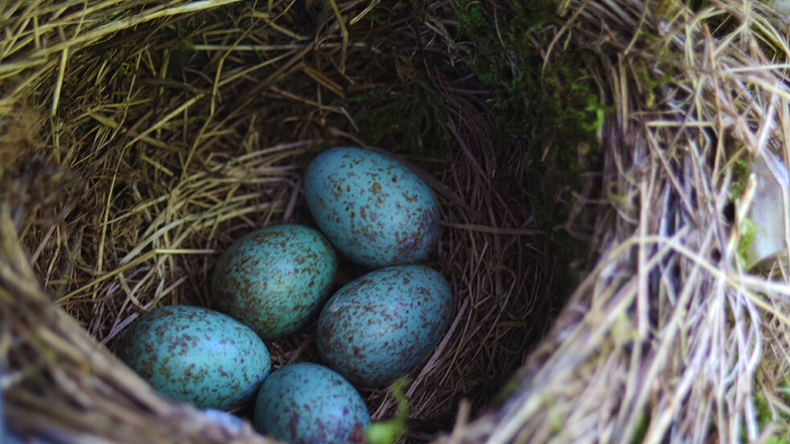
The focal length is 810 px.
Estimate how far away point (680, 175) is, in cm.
13.4
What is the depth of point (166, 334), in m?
0.16
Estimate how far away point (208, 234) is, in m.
0.19
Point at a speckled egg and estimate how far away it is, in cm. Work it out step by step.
Pixel: (196, 356)
Edge pixels: (123, 337), (268, 373)
Span in pixels = √((268 - 123)² + (373 - 337)²) = 149 px
True span ≈ 2.9 cm
Depth = focal length · true span / span in pixels = 810 · 2.9 / 149 = 15.8 cm
